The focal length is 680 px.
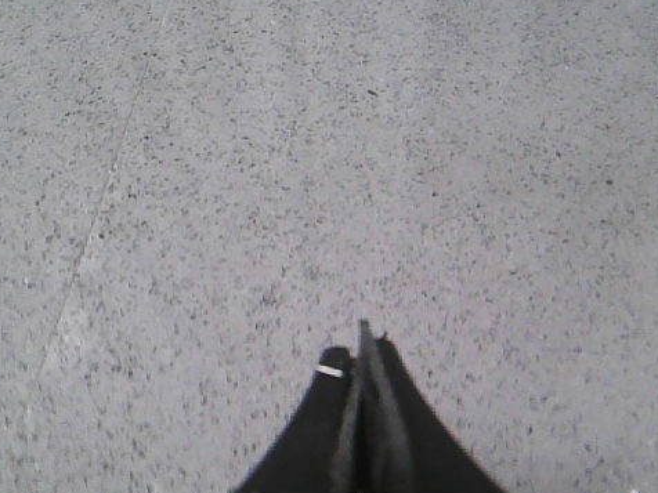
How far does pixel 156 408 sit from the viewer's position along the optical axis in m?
0.261

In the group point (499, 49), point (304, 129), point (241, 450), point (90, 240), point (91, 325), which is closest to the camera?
point (241, 450)

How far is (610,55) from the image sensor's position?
369 mm

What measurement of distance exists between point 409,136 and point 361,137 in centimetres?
2.4

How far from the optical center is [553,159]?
327mm

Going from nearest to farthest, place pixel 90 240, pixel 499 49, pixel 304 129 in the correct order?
pixel 90 240 → pixel 304 129 → pixel 499 49

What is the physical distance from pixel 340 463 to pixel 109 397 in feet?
0.675

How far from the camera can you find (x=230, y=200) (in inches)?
12.47

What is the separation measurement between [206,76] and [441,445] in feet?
1.037

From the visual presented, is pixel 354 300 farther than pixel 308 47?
No

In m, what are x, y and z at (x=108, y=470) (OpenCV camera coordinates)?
(-0.078, 0.079, 0.249)

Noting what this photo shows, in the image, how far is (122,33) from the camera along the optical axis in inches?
15.26

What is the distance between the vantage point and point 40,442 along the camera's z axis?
0.839 feet

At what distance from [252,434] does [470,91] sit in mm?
208

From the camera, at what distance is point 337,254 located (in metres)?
0.298

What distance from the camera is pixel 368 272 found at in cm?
29.2

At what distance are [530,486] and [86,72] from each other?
0.974 feet

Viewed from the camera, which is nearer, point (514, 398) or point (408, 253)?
point (514, 398)

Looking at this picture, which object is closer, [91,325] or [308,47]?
[91,325]

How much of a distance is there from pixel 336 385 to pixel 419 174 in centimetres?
23.6

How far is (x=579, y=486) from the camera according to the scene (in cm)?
24.1

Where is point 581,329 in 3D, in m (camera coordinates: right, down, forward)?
(0.102, 0.033, 0.275)

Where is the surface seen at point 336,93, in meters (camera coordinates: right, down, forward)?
(0.004, -0.081, 0.357)
